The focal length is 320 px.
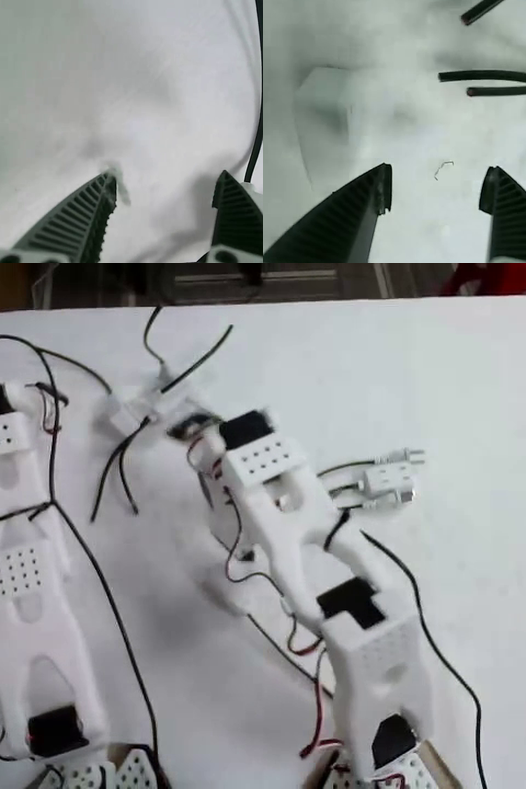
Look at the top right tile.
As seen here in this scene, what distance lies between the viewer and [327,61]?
14.4 cm

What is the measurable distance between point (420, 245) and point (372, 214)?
0.379 feet

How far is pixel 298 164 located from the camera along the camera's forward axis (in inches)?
7.22

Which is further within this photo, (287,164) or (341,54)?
(287,164)

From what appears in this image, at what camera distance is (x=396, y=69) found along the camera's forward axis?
0.467 ft

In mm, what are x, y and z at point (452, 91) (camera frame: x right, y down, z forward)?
(27, -19, 146)

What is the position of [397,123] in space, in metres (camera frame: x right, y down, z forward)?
(0.002, -0.004, 0.159)

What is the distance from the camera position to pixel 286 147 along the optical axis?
0.177 meters

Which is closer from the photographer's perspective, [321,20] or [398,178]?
[321,20]

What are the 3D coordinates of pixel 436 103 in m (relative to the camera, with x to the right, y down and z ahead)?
(0.020, -0.013, 0.150)

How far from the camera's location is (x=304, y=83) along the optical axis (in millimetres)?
151

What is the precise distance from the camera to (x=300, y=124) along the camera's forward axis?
6.23 inches

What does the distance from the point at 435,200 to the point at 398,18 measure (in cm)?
10.8

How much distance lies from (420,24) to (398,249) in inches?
6.12

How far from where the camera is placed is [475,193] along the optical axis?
182 mm

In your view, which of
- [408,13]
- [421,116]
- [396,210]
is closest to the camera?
[408,13]

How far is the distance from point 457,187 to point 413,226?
0.045 m

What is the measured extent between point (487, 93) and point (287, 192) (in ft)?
0.437

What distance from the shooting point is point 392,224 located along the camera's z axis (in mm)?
207

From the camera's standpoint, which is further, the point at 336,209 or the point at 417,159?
the point at 417,159

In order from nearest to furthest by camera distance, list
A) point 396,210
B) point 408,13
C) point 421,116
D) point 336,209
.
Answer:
point 336,209, point 408,13, point 421,116, point 396,210

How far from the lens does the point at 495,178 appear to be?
119 millimetres
